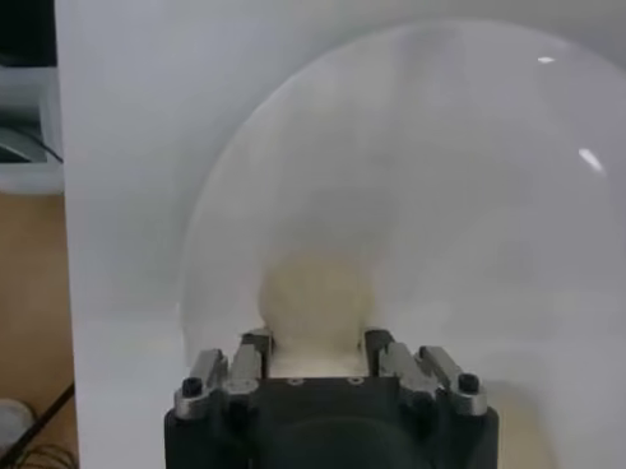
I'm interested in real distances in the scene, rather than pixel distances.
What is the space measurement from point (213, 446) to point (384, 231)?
15.7 cm

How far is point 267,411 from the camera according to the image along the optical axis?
143mm

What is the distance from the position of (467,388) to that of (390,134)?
0.148 meters

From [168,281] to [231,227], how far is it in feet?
0.171

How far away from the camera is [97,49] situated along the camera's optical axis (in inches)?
9.81

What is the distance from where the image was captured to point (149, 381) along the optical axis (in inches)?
10.16

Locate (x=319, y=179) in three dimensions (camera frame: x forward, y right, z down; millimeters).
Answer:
(250, 3, -32)

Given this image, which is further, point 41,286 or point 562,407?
point 41,286

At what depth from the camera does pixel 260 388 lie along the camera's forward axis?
0.155 meters

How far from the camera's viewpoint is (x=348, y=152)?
0.249m

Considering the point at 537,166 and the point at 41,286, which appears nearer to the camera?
the point at 537,166

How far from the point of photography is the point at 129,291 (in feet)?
0.840

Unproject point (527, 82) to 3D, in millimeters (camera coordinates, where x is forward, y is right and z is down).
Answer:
(244, 121, -86)

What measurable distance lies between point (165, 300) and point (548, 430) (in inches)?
9.72

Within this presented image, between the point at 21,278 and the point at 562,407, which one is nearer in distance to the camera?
the point at 562,407

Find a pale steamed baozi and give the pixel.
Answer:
[316, 300]

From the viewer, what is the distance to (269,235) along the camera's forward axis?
9.89 inches

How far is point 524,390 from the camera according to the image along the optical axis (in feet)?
0.844
